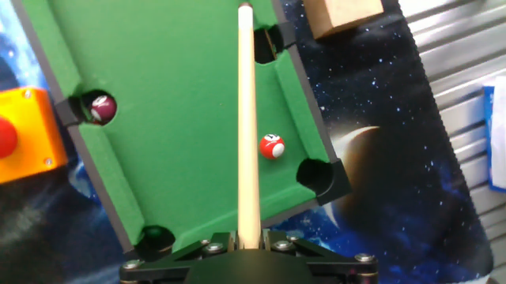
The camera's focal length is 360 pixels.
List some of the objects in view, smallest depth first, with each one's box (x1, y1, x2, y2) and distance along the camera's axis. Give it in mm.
- red billiard ball: [0, 117, 18, 159], 299 mm
- yellow emergency stop box: [0, 88, 67, 184], 328 mm
- red billiard ball: [90, 95, 117, 124], 345 mm
- red billiard ball: [259, 134, 285, 159], 345 mm
- green mini pool table: [13, 0, 350, 251], 355 mm

